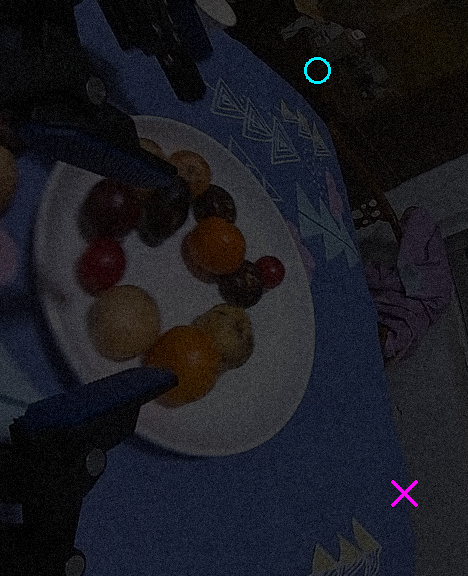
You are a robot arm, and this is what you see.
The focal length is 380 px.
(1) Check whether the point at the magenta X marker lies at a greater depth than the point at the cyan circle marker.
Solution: No.
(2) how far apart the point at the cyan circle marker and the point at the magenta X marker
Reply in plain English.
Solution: ~1196 mm
